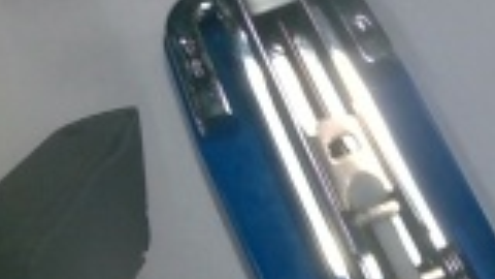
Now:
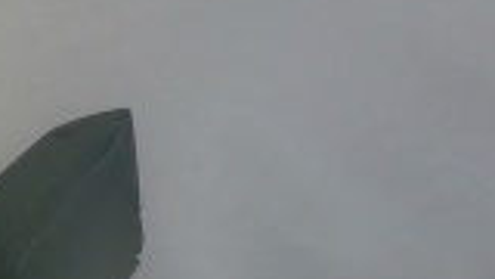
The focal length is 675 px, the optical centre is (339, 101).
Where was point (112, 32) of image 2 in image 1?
out of view
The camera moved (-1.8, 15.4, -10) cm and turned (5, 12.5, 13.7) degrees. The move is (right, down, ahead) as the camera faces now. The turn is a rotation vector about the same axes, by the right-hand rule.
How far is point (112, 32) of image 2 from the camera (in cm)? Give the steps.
Same point in image 1: out of view, so can't triangulate
Estimated depth ~ 18.3 cm
